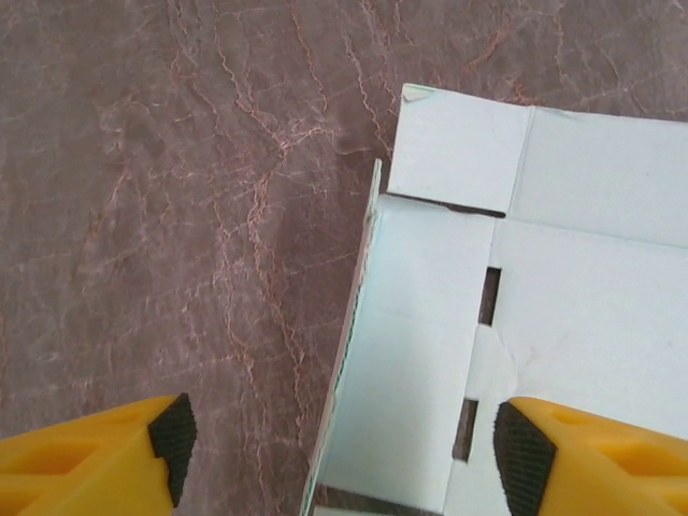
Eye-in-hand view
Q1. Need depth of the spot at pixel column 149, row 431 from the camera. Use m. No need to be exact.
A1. 0.07

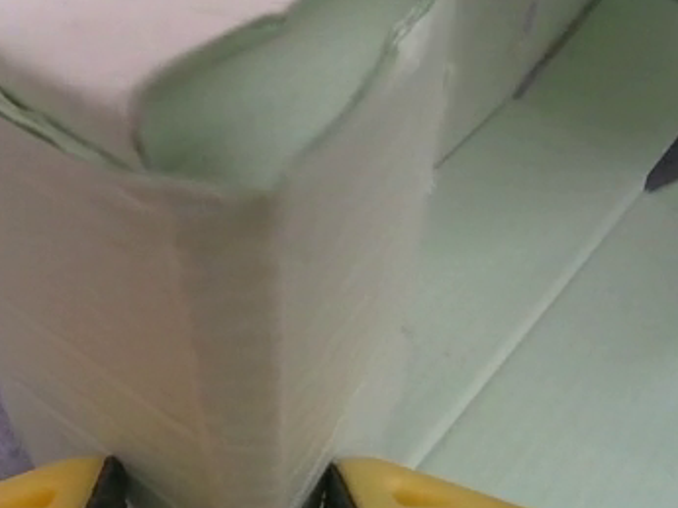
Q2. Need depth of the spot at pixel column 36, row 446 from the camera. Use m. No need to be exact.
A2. 0.11

